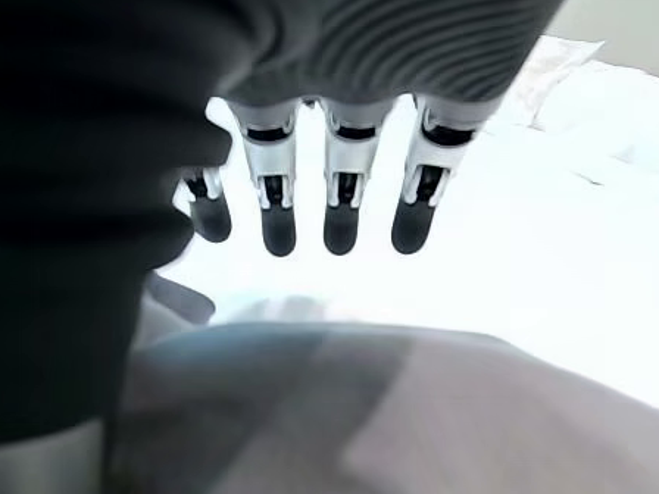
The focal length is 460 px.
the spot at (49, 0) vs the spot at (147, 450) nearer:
the spot at (49, 0)
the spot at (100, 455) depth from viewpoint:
74 mm
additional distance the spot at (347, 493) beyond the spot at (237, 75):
52 mm
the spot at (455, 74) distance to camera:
101 mm
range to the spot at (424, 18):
85 mm
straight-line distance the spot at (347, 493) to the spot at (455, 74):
111 mm
